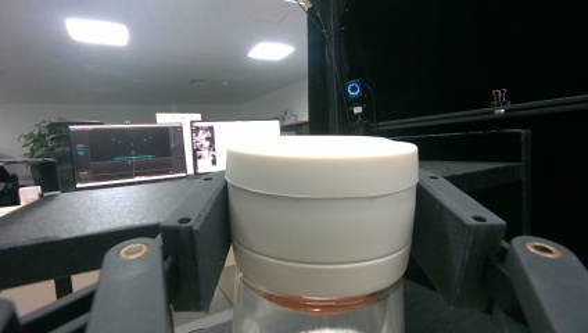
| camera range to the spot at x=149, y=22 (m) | 3.564 |
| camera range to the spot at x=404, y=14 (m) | 1.122 |
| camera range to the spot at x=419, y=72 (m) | 1.104 |
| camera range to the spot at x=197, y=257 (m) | 0.072 |
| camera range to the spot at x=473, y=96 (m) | 0.960 |
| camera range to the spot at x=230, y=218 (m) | 0.090 |
